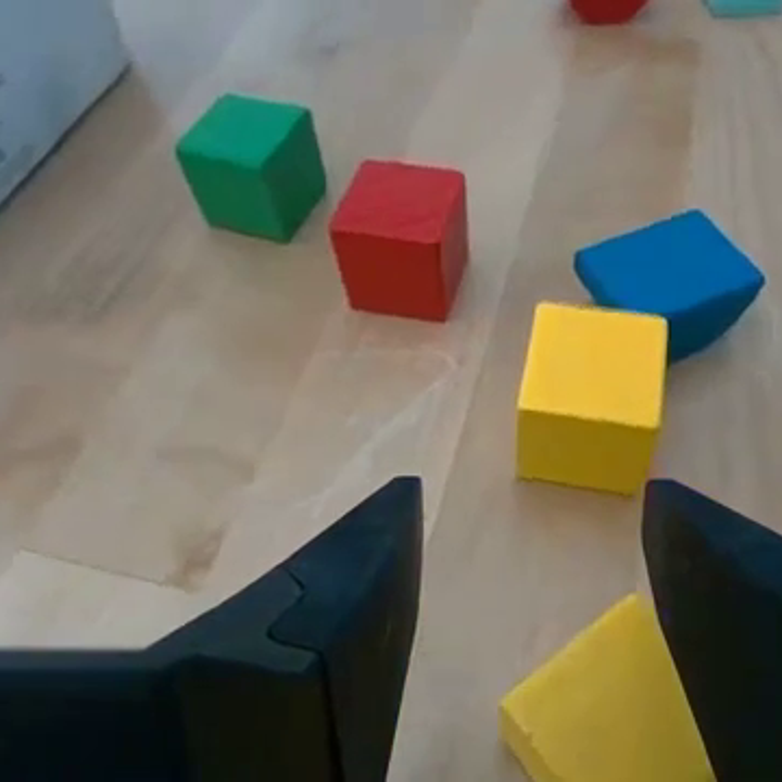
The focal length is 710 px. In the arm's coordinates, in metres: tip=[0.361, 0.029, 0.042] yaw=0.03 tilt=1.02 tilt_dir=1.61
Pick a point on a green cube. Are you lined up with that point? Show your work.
Green cube: at (255, 161)
Where the gripper would land, going straight down: (521, 633)
Error right in the image: about -0.070 m
Error up in the image: about 0.120 m
Image right, in the arm's axes = (cos(yaw), sin(yaw)) = (cos(0.03), sin(0.03)) = (1.000, 0.030)
Image up, in the arm's axes = (-sin(yaw), cos(yaw)) = (-0.030, 1.000)
Move = error right * image right + error up * image up = -0.070 * (1.000, 0.030) + 0.120 * (-0.030, 1.000) = (-0.074, 0.118) m
New position = tip + move = (0.361, 0.029) + (-0.074, 0.118) = (0.287, 0.147) m
Length of the move = sqrt((-0.074)^2 + 0.118^2) = 0.139 m
Lined up (within 0.02 m)? 0.139 >= 0.02, so no
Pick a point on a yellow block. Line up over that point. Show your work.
Yellow block: at (613, 696)
Where the gripper would land, going straight down: (521, 633)
Error right in the image: about 0.013 m
Error up in the image: about -0.021 m
Image right, in the arm's axes = (cos(yaw), sin(yaw)) = (cos(0.03), sin(0.03)) = (1.000, 0.030)
Image up, in the arm's axes = (-sin(yaw), cos(yaw)) = (-0.030, 1.000)
Move = error right * image right + error up * image up = 0.013 * (1.000, 0.030) + (-0.021) * (-0.030, 1.000) = (0.014, -0.021) m
New position = tip + move = (0.361, 0.029) + (0.014, -0.021) = (0.375, 0.008) m
Length of the move = sqrt(0.014^2 + (-0.021)^2) = 0.025 m
Lined up before the move (within 0.02 m)? 0.025 >= 0.02, so no
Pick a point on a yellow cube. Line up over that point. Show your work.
Yellow cube: at (594, 396)
Where the gripper would land, going straight down: (521, 633)
Error right in the image: about 0.016 m
Error up in the image: about 0.038 m
Image right, in the arm's axes = (cos(yaw), sin(yaw)) = (cos(0.03), sin(0.03)) = (1.000, 0.030)
Image up, in the arm's axes = (-sin(yaw), cos(yaw)) = (-0.030, 1.000)
Move = error right * image right + error up * image up = 0.016 * (1.000, 0.030) + 0.038 * (-0.030, 1.000) = (0.015, 0.038) m
New position = tip + move = (0.361, 0.029) + (0.015, 0.038) = (0.376, 0.067) m
Length of the move = sqrt(0.015^2 + 0.038^2) = 0.041 m
Lined up before the move (within 0.02 m)? 0.041 >= 0.02, so no
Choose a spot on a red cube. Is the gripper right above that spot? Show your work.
Red cube: at (400, 235)
Where the gripper would land, going straight down: (521, 633)
Error right in the image: about -0.027 m
Error up in the image: about 0.088 m
Image right, in the arm's axes = (cos(yaw), sin(yaw)) = (cos(0.03), sin(0.03)) = (1.000, 0.030)
Image up, in the arm's axes = (-sin(yaw), cos(yaw)) = (-0.030, 1.000)
Move = error right * image right + error up * image up = -0.027 * (1.000, 0.030) + 0.088 * (-0.030, 1.000) = (-0.030, 0.087) m
New position = tip + move = (0.361, 0.029) + (-0.030, 0.087) = (0.331, 0.116) m
Length of the move = sqrt((-0.030)^2 + 0.087^2) = 0.092 m
Lined up (within 0.02 m)? 0.092 >= 0.02, so no
